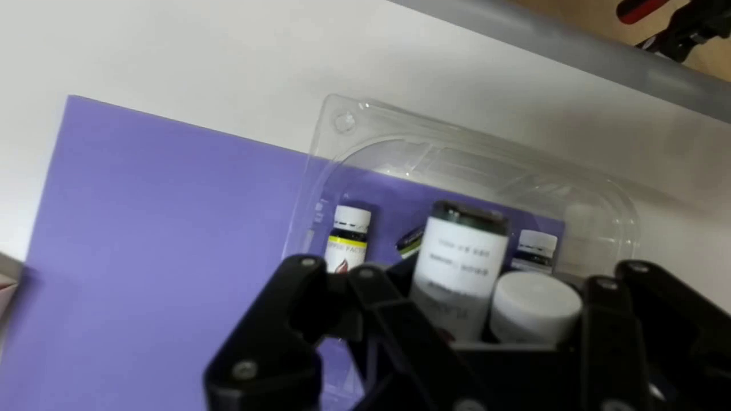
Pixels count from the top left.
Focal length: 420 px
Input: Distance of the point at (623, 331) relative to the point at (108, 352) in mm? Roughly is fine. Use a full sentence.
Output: Between the point at (108, 352) and the point at (623, 331), the distance is 283 mm.
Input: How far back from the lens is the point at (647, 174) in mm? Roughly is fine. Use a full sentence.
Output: The range from the camera to the point at (647, 174) is 292 mm.
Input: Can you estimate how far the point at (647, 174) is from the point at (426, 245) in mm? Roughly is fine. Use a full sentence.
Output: The actual distance between the point at (426, 245) and the point at (647, 174) is close to 245 mm.
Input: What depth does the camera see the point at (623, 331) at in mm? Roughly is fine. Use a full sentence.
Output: The range from the camera to the point at (623, 331) is 90 mm.
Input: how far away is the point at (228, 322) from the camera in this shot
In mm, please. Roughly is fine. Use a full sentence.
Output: Measured from the camera, the point at (228, 322) is 267 mm away.
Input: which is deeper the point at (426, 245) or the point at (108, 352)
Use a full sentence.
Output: Given the point at (426, 245) and the point at (108, 352), the farther one from the lens is the point at (108, 352).
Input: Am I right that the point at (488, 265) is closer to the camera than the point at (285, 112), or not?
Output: yes
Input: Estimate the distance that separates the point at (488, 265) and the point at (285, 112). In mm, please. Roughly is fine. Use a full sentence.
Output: The distance separating the point at (488, 265) and the point at (285, 112) is roughly 193 mm.
